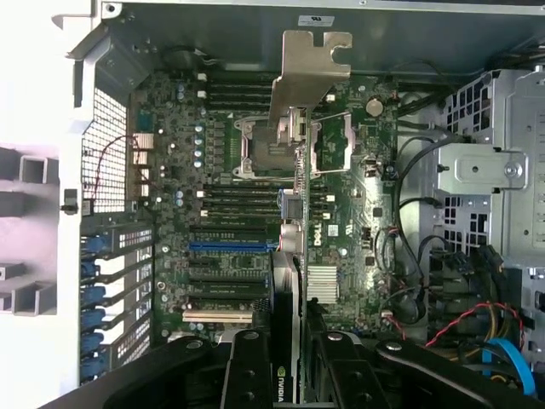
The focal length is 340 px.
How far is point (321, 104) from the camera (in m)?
0.39
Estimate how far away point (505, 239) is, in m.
0.32
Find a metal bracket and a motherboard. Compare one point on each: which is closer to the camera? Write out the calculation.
Metal bracket: pixel (470, 169), depth: about 31.8 cm
Motherboard: pixel (220, 166), depth: about 39.4 cm
Depths: 31.8 < 39.4
Closer: metal bracket
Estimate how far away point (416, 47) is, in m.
0.33
